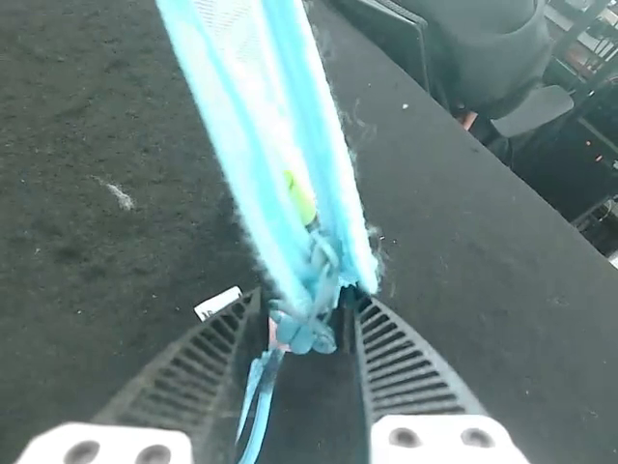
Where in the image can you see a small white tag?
[217,303]

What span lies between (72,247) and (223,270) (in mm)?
79

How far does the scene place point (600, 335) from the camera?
0.328 metres

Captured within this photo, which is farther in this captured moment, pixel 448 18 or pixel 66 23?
pixel 448 18

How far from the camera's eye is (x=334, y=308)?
12.9cm

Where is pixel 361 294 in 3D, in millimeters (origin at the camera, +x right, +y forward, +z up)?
(13, 127, -18)

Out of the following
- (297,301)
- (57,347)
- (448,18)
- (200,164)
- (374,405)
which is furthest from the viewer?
(448,18)

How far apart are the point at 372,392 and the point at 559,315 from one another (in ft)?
0.951

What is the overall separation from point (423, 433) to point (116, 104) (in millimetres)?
289

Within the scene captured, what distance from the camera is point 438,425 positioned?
8.0 centimetres

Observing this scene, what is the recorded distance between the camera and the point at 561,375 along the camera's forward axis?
0.295m

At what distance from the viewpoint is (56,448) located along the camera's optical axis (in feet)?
0.234

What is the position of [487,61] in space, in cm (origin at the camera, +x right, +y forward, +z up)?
(20.9, 53.8, 21.0)

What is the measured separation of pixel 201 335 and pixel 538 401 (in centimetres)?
25.4

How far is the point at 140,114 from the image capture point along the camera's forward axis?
0.294 meters

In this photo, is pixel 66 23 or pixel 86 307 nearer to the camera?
pixel 86 307

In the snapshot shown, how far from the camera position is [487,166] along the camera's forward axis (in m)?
0.395

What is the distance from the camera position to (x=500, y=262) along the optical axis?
1.097ft
